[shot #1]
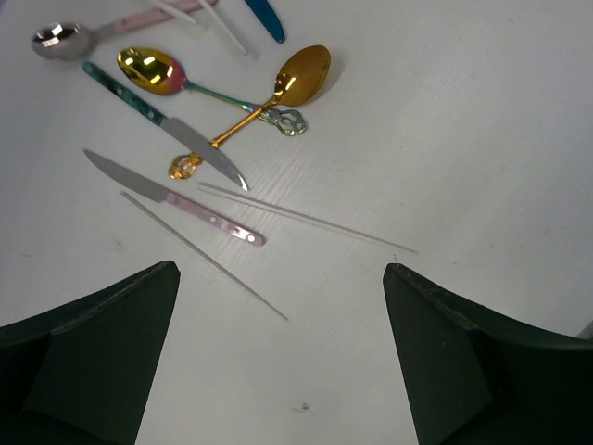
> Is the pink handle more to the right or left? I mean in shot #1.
left
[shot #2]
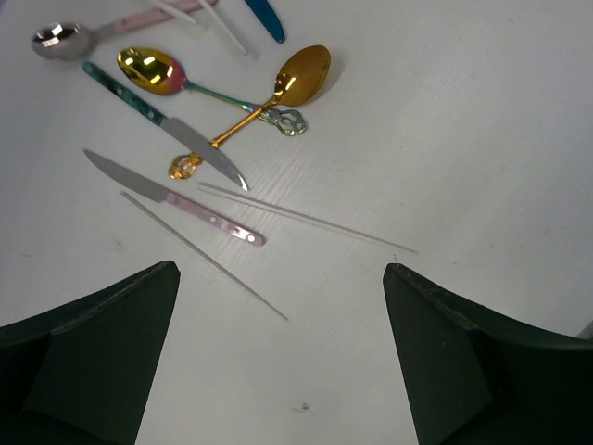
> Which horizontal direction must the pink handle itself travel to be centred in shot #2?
right
